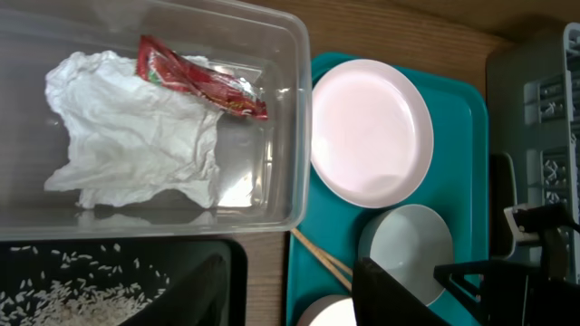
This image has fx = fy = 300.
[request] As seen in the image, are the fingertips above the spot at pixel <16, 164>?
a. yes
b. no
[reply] b
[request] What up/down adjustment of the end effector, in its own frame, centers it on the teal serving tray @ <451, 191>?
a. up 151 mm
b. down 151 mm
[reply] b
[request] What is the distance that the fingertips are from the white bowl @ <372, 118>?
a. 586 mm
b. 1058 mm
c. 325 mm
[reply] c
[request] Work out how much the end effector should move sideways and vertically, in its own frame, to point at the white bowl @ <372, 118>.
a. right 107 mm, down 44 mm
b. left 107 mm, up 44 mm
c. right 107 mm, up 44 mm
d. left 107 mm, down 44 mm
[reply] a
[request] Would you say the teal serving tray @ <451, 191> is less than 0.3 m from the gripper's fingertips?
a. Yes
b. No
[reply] b
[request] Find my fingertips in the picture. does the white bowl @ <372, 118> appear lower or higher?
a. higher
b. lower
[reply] a
